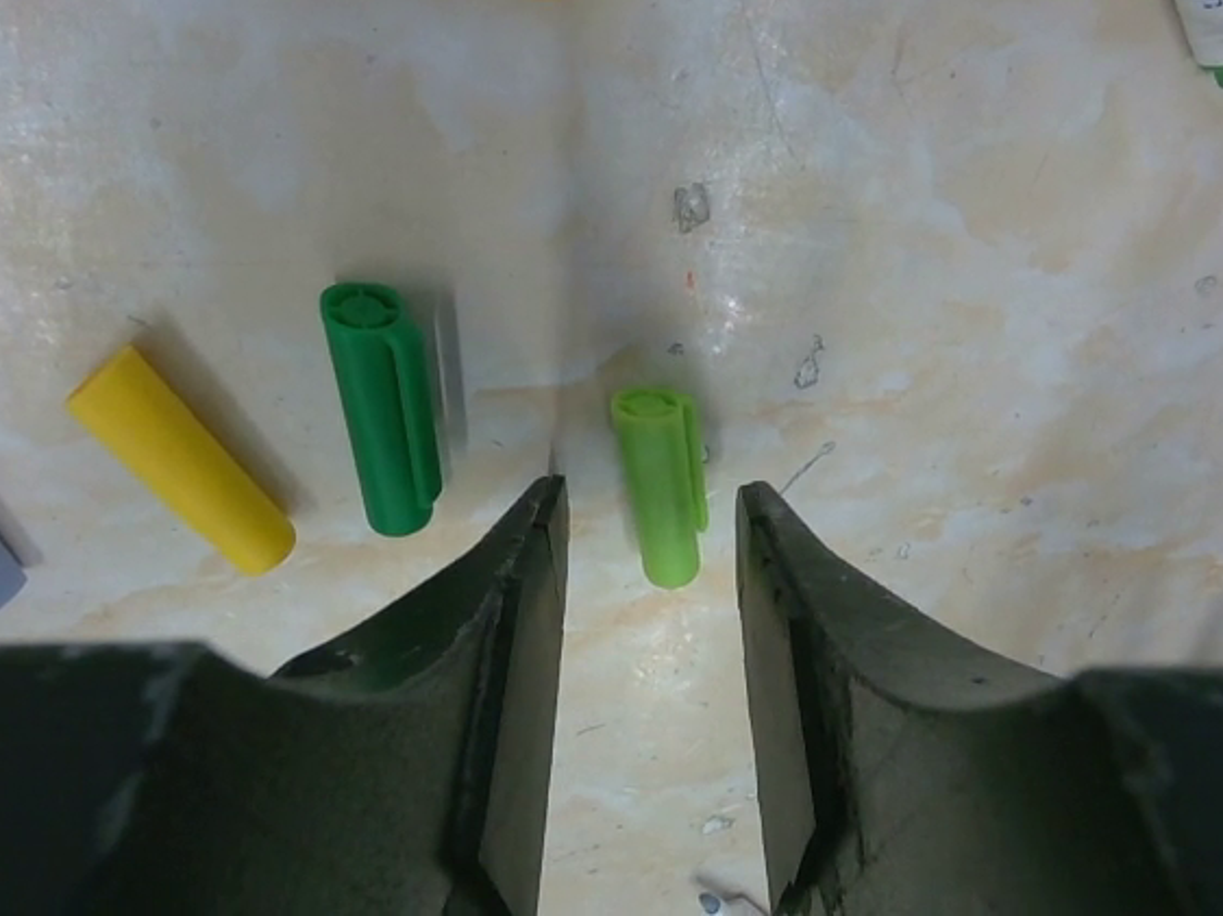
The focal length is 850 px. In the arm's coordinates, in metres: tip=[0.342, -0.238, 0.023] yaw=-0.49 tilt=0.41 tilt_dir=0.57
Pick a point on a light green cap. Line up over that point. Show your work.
Light green cap: pixel (656, 421)
Where the gripper would land: (656, 504)
Gap right in the picture ~ -0.001 m
Gap up in the picture ~ 0.019 m
Picture right, in the arm's axes = (cos(yaw), sin(yaw)) = (cos(-0.49), sin(-0.49)) = (0.882, -0.471)
Picture up, in the arm's axes = (-sin(yaw), cos(yaw)) = (0.471, 0.882)
Move = gap right * picture right + gap up * picture up = -0.001 * (0.882, -0.471) + 0.019 * (0.471, 0.882) = (0.008, 0.017) m
New position = tip + move = (0.342, -0.238) + (0.008, 0.017) = (0.350, -0.221) m
Distance to move = sqrt(0.008**2 + 0.017**2) = 0.019 m
Already lined up (within 0.02 m)? 0.019 < 0.02, so yes
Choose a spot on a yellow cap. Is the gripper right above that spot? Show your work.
Yellow cap: pixel (125, 403)
Where the gripper would land: (656, 504)
Gap right in the picture ~ -0.077 m
Gap up in the picture ~ 0.032 m
Picture right, in the arm's axes = (cos(yaw), sin(yaw)) = (cos(-0.49), sin(-0.49)) = (0.882, -0.471)
Picture up, in the arm's axes = (-sin(yaw), cos(yaw)) = (0.471, 0.882)
Move = gap right * picture right + gap up * picture up = -0.077 * (0.882, -0.471) + 0.032 * (0.471, 0.882) = (-0.053, 0.064) m
New position = tip + move = (0.342, -0.238) + (-0.053, 0.064) = (0.289, -0.174) m
Distance to move = sqrt((-0.053)**2 + 0.064**2) = 0.083 m
Lined up (within 0.02 m)? 0.083 >= 0.02, so no
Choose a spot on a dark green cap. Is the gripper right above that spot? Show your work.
Dark green cap: pixel (375, 340)
Where the gripper would land: (656, 504)
Gap right in the picture ~ -0.041 m
Gap up in the picture ~ 0.038 m
Picture right, in the arm's axes = (cos(yaw), sin(yaw)) = (cos(-0.49), sin(-0.49)) = (0.882, -0.471)
Picture up, in the arm's axes = (-sin(yaw), cos(yaw)) = (0.471, 0.882)
Move = gap right * picture right + gap up * picture up = -0.041 * (0.882, -0.471) + 0.038 * (0.471, 0.882) = (-0.018, 0.053) m
New position = tip + move = (0.342, -0.238) + (-0.018, 0.053) = (0.324, -0.185) m
Distance to move = sqrt((-0.018)**2 + 0.053**2) = 0.056 m
Lined up (within 0.02 m)? 0.056 >= 0.02, so no
